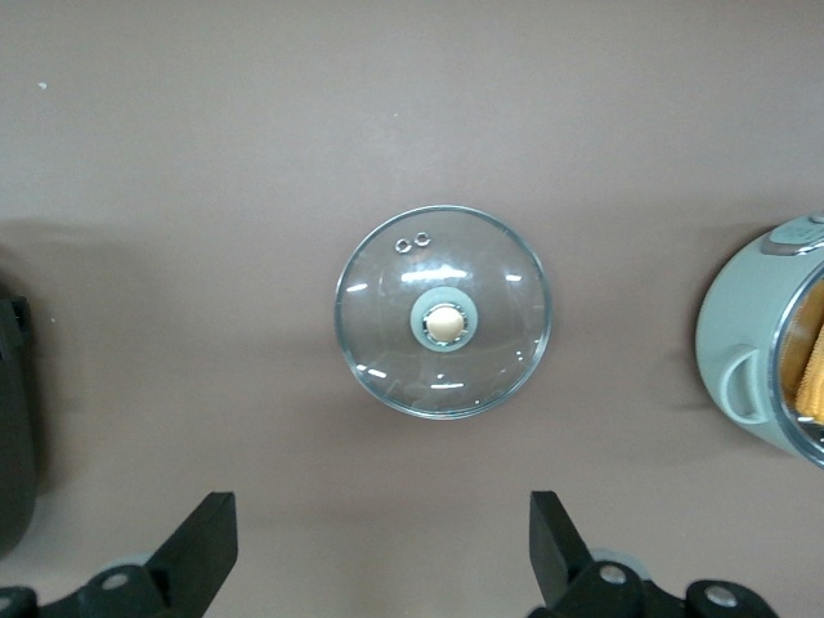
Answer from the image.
Prompt: In the gripper's own coordinates, how far up or down is the pot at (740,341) from its approach axis? [centimetres] Roughly is fine. Answer in JSON. Positive means down.
Response: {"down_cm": -1}

Prompt: What's the forward offset of the pot from the fingertips along the tool axis? [centimetres] Roughly is fine. Answer in JSON.
Response: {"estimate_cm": 31}

Prompt: To get the tool pointing straight at the lid, which way do I go and by how much? [centimetres] Roughly is fine. Answer in JSON. Count left and down as positive.
Response: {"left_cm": -4, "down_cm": -3}

Prompt: Sideways adjustment for the pot? [centimetres] Roughly is fine. Answer in JSON. Positive means left.
Response: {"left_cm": -32}

Prompt: how far till the fingertips are even with the lid
[centimetres] Roughly is fine. Answer in JSON.
Response: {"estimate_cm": 38}

